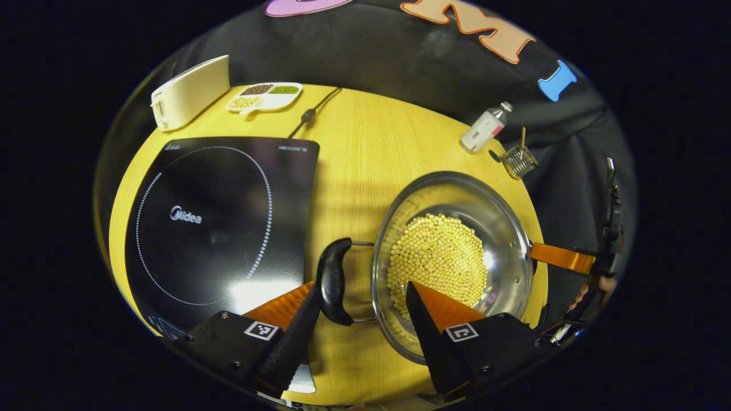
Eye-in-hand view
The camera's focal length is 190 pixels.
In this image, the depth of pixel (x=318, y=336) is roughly 13.8 cm.
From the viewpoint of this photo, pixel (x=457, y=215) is 23.6 cm away.
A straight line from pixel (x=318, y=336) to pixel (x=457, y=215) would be 24.4 cm long.
